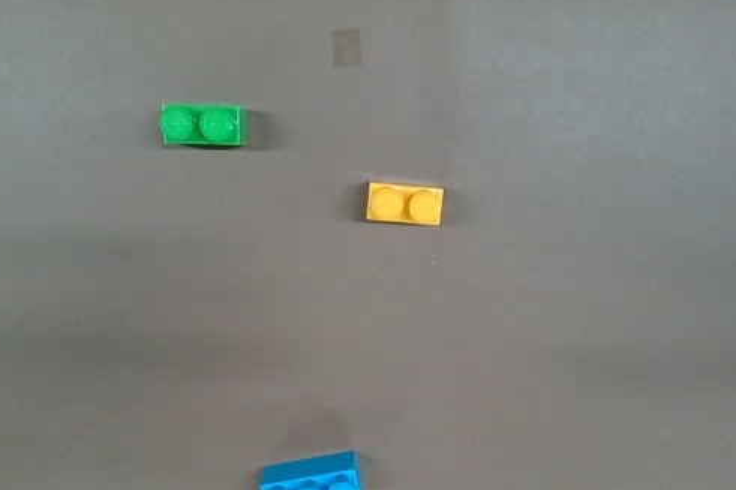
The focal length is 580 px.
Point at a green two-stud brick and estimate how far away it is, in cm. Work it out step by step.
Location: (188, 123)
Edge pixels: (161, 125), (245, 125)
Apparent size = 245 - 161 = 84 px
True size ~ 6.6 cm
Distance = focal length * true size / apparent size = 580 * 6.6 / 84 = 45.6 cm
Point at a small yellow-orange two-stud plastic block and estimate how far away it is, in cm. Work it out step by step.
Location: (393, 204)
Edge pixels: (367, 200), (440, 207)
Apparent size = sqrt((440 - 367)**2 + (207 - 200)**2) = 73 px
True size ~ 6.1 cm
Distance = focal length * true size / apparent size = 580 * 6.1 / 73 = 48.5 cm
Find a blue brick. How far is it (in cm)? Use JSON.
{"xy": [308, 483], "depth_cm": 55.5}
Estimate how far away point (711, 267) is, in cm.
53.7
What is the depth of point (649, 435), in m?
0.58
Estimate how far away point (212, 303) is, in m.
0.55
